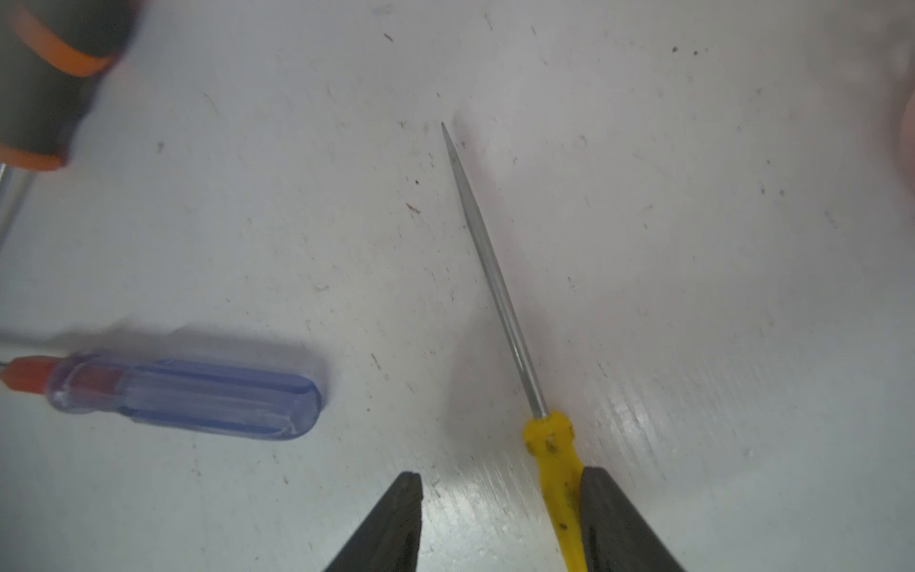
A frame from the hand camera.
**What left-right and up-down translation of the end effector aligns it with the screwdriver at [211, 398], leaving depth alone? Answer in centimeters. Number only. Use signs: + is right and down.**
(-9, -1)

**Tell me the distance between the camera and the screwdriver at [211, 398]. Answer in centimeters. Number only.**
10

